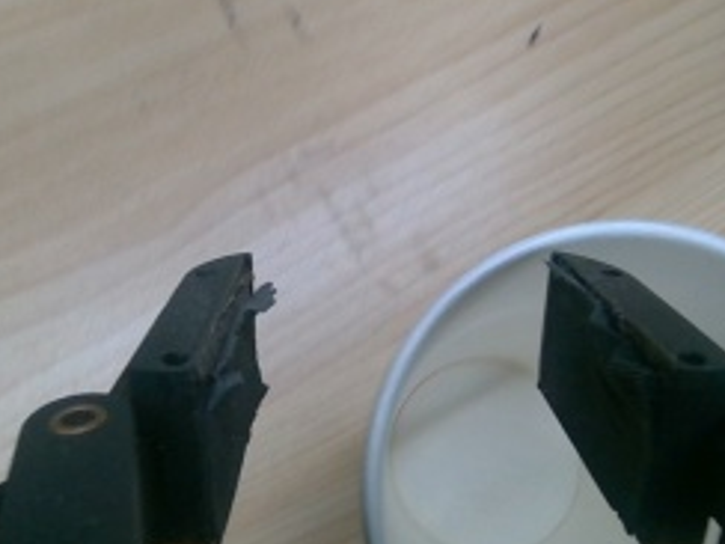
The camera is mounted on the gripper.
1. Is the white paper cup at pixel column 500, row 453 less than 90 millimetres away from where the picture was taken? Reply YES or NO.
NO.
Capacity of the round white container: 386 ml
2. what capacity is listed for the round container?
386 ml
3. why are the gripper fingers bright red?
They aren't red, the gripper fingers are black.
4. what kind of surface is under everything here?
It's a light surface with a wood grain and a few dark marks.
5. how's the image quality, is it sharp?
No, it's rather soft and grainy, with a pale glare on the surface.
